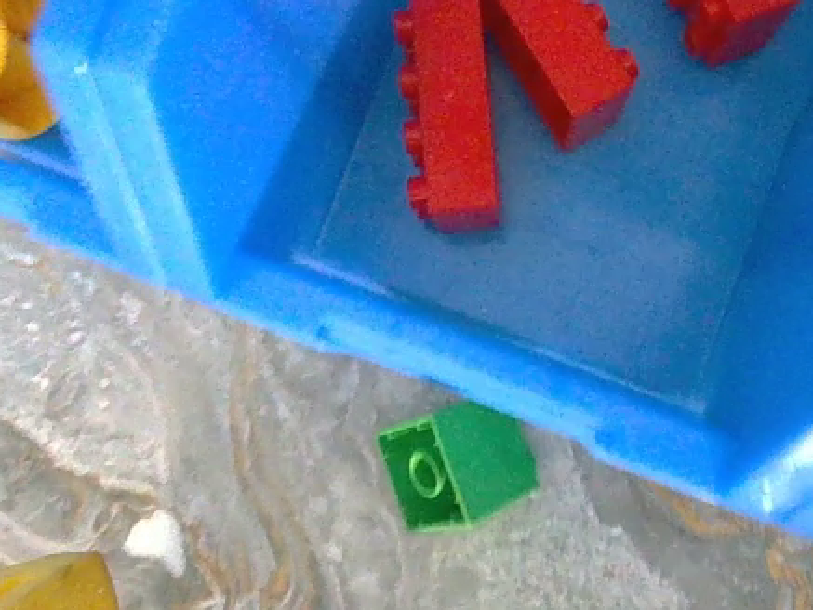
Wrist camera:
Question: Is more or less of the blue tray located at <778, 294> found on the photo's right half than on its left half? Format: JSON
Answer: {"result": "more"}

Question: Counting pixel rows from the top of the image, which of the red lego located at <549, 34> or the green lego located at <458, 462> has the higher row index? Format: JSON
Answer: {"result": "the green lego"}

